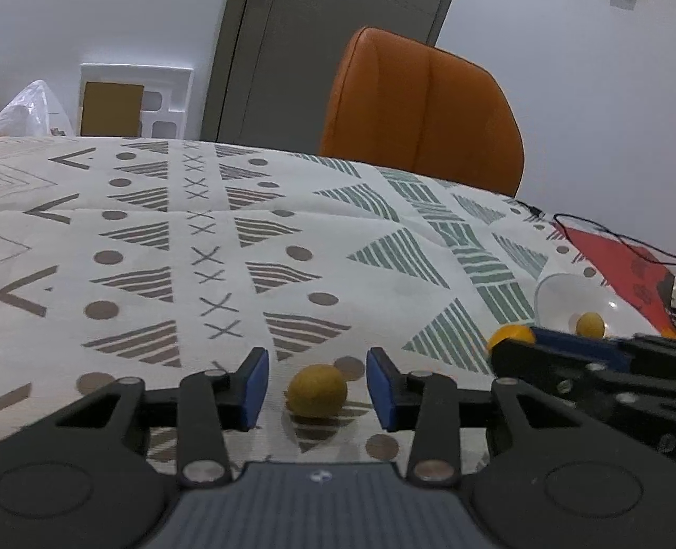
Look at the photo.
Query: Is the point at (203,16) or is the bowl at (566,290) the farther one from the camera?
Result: point at (203,16)
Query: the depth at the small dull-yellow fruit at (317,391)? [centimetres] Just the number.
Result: 16.8
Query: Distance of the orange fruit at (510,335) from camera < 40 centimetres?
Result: Yes
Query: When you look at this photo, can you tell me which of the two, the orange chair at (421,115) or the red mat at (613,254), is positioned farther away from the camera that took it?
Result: orange chair
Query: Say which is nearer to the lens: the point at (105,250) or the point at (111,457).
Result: point at (111,457)
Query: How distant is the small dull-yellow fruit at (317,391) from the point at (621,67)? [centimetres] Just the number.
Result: 113.0
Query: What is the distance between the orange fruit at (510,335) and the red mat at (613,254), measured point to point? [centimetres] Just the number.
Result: 55.4
